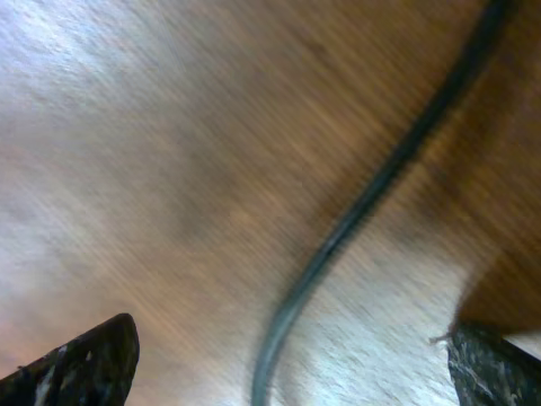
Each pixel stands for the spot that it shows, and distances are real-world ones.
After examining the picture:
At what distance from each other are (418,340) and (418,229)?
3.2cm

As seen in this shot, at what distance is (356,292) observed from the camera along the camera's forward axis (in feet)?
0.323

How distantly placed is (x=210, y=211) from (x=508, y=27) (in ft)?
0.275

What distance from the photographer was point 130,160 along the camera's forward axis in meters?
0.110

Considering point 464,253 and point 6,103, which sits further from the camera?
point 6,103

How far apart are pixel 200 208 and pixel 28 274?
0.263 feet

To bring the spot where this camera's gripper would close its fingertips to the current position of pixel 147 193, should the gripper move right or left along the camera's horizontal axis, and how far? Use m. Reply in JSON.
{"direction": "left", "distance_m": 0.044}

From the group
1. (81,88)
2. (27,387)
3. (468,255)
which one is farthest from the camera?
(81,88)

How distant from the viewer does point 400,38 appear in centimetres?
7.7

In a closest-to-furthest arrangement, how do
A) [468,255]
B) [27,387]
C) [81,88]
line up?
[27,387] < [468,255] < [81,88]

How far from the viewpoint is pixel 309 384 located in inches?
4.45

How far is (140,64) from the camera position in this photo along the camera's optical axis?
100 mm

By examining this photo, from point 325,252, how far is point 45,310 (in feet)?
0.370

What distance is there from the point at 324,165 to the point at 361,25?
0.107 ft

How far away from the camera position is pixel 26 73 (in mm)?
113

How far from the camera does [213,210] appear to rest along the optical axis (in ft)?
0.347

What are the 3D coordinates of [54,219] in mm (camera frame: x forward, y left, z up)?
(128, 72, -5)

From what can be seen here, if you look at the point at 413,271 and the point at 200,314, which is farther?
the point at 200,314

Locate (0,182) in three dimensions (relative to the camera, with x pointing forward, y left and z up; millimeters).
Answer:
(131, 91, 7)

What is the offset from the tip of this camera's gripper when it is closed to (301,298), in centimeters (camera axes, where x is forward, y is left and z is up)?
(1.0, -0.2, 0.7)

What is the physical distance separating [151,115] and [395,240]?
73mm

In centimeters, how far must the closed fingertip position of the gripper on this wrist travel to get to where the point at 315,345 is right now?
1.7

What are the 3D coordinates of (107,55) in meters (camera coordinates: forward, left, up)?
(0.102, 0.044, 0.040)

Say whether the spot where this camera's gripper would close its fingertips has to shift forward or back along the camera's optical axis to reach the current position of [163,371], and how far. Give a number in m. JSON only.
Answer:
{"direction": "forward", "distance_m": 0.038}

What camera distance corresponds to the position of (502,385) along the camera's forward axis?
7.0cm

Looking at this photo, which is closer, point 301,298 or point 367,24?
point 367,24

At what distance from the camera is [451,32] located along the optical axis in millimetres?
73
